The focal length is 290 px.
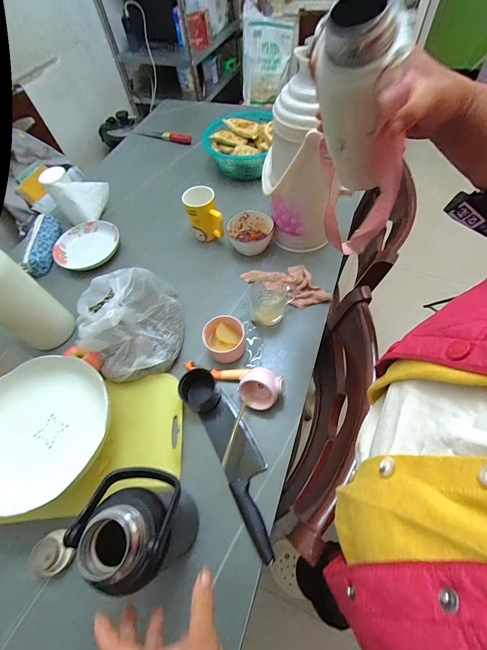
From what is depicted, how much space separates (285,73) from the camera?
1676 mm

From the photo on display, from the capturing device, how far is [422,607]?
0.530 ft

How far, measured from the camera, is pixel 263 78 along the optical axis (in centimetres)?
165.3

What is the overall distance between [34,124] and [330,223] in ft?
4.574

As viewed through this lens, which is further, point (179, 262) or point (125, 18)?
point (125, 18)

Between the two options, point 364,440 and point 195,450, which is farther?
point 195,450

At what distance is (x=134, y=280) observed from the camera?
1.851ft

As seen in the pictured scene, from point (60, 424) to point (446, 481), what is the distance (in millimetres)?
558

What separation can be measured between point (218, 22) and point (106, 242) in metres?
1.431

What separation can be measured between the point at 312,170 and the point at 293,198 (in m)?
0.067

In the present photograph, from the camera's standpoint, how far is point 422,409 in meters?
0.238

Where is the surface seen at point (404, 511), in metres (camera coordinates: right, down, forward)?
(0.109, 0.126, 0.197)

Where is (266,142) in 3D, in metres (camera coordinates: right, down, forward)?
(0.068, -0.529, 0.840)

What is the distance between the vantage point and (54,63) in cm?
127.7

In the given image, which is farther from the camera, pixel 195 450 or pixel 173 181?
pixel 173 181

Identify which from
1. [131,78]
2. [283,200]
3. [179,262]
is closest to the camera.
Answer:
[283,200]

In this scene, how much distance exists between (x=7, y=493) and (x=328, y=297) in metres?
0.661

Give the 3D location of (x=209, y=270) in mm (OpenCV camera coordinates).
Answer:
(-86, -138, 738)

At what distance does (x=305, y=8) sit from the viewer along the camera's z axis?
135.5 cm

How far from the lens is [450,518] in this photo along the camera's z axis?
0.572 ft

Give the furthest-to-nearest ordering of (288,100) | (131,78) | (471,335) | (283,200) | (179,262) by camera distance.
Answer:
(131,78), (179,262), (283,200), (288,100), (471,335)

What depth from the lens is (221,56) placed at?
156.3 cm

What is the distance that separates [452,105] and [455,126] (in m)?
0.023
